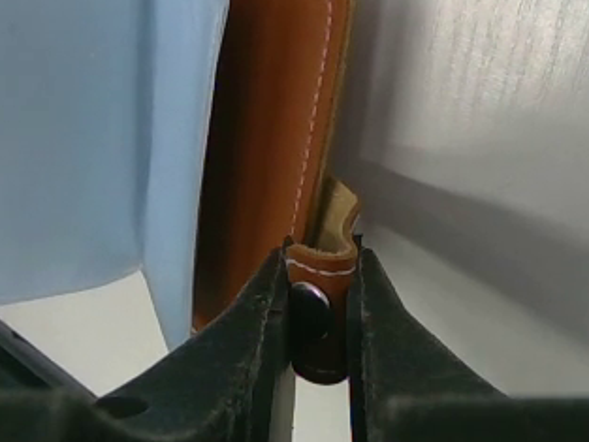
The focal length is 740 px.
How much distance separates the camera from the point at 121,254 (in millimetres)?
192

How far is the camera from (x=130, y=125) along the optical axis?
0.174 metres

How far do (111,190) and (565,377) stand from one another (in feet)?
0.364

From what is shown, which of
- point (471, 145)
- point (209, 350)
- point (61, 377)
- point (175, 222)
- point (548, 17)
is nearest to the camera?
point (209, 350)

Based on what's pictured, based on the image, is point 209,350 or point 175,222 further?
point 175,222

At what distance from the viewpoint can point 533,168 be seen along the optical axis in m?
0.133

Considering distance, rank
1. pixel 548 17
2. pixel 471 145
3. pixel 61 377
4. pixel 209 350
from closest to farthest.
pixel 209 350 → pixel 548 17 → pixel 471 145 → pixel 61 377

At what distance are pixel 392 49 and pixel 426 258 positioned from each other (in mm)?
45

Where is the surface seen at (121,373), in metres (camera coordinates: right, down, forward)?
(-0.060, 0.053, 0.269)

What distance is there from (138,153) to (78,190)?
1.6 cm

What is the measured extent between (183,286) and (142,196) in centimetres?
3.5

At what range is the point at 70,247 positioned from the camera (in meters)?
0.184

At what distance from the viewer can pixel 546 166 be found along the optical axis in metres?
0.131

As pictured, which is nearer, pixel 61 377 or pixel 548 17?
pixel 548 17

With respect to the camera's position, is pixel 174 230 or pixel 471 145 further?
pixel 174 230

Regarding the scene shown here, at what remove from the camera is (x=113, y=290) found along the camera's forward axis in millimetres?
248

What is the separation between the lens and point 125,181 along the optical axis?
0.596 ft

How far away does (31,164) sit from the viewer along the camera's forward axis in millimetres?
171

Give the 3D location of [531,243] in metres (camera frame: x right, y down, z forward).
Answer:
(0.046, 0.004, 0.140)

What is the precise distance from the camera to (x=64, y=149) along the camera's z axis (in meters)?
0.172

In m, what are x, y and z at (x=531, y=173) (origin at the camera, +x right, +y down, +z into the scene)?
(0.044, -0.009, 0.133)

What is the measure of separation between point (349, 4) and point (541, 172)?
4.6 cm

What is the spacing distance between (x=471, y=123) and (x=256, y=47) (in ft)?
0.142
